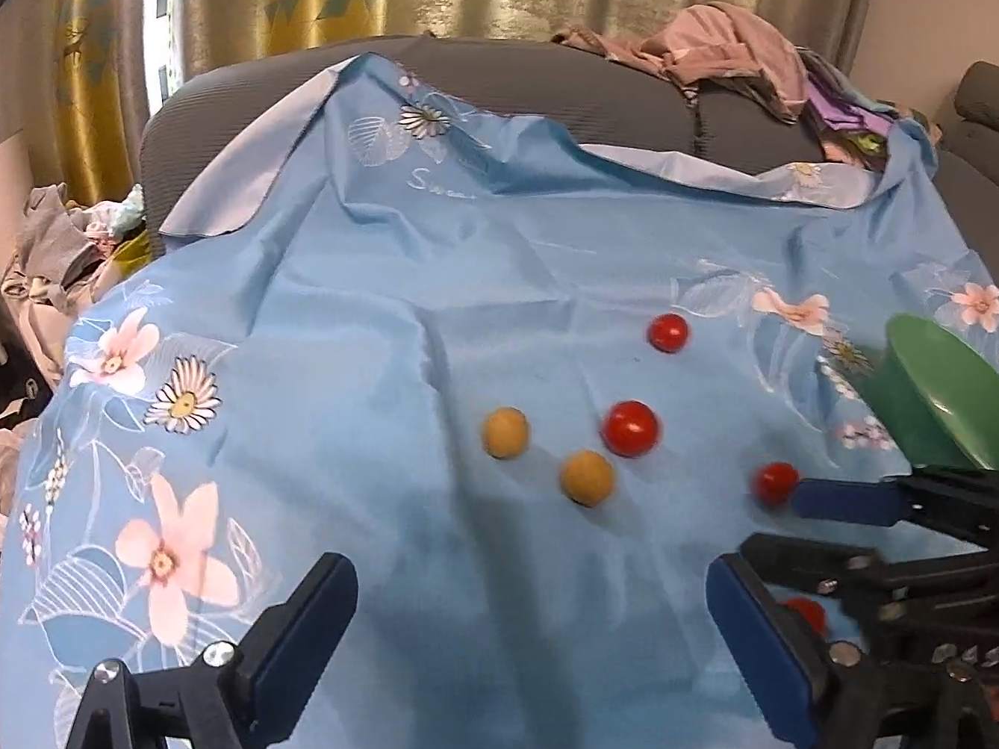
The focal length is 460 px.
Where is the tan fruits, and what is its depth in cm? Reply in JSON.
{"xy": [505, 432], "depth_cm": 23.3}
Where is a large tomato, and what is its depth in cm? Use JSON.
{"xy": [631, 428], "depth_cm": 24.1}
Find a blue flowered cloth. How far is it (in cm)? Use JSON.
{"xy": [403, 258], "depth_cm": 34.9}
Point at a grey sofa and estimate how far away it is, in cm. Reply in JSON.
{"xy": [537, 86], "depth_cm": 45.1}
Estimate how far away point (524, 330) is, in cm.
30.1
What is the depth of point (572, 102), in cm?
47.1
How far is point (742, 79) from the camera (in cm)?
50.0
